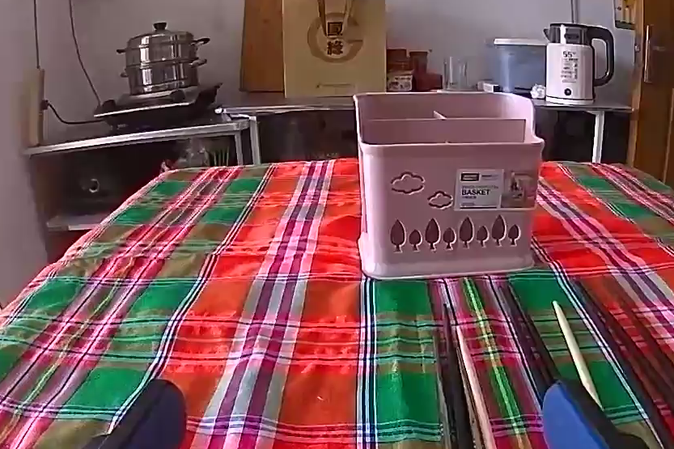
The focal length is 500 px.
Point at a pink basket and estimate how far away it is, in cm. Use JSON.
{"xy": [446, 164], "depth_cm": 36.8}
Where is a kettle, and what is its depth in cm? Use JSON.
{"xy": [572, 61], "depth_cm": 124.2}
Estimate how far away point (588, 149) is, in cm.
139.7
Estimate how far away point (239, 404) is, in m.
0.26
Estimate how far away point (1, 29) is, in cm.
103.5
